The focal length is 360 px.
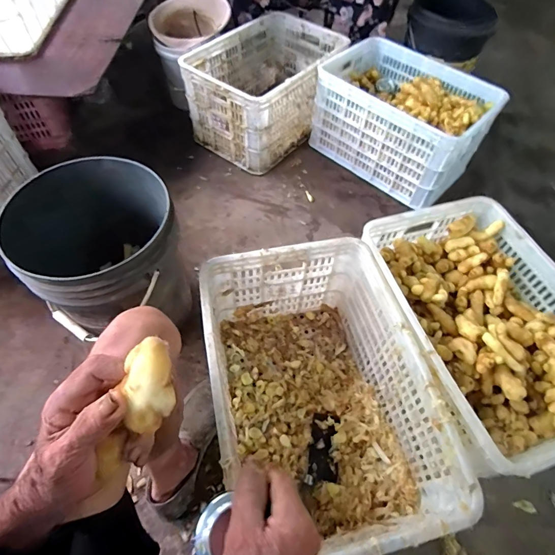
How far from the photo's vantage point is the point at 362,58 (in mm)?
1351

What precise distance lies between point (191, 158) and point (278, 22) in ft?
2.07

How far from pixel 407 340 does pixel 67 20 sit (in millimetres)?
1523

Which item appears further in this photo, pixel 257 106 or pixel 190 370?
pixel 257 106

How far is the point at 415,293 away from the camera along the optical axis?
77.5cm

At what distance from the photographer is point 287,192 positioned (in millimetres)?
1253

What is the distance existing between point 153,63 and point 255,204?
0.95 m

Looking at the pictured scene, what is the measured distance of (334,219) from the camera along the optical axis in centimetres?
122.8

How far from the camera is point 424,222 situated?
33.76 inches

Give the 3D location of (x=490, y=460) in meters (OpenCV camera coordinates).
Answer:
(0.336, 0.289, 0.568)

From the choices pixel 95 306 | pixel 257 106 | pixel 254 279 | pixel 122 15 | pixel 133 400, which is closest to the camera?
pixel 133 400

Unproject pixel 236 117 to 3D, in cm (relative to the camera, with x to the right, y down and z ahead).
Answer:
(-13.2, -51.8, 116.5)

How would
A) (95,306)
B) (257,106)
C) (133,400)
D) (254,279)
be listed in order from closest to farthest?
(133,400), (95,306), (254,279), (257,106)

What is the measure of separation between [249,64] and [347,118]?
1.644 feet

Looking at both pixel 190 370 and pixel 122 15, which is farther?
pixel 122 15

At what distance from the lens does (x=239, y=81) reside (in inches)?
55.98

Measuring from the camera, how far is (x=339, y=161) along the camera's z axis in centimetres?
132.8

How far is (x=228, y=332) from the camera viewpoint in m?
0.92

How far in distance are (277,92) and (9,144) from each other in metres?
0.81

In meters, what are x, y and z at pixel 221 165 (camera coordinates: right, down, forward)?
(-0.205, -0.406, 1.312)

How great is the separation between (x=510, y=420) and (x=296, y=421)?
1.397 feet

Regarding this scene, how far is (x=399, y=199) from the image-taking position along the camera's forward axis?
124.3 cm

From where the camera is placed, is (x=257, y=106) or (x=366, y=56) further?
(x=366, y=56)
